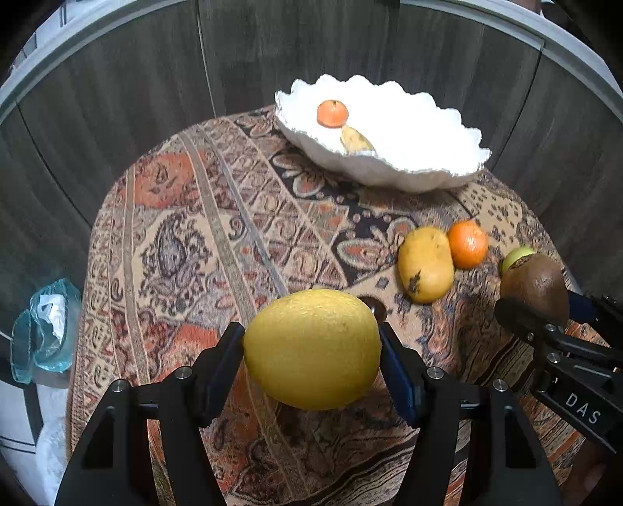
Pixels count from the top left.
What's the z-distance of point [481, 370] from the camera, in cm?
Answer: 14.7 centimetres
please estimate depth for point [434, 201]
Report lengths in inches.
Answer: 9.7 inches
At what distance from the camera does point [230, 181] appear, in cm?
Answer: 25.6 centimetres
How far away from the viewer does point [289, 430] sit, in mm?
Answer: 131 millimetres
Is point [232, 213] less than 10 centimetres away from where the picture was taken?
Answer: no
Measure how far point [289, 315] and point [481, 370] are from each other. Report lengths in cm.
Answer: 17.6 centimetres
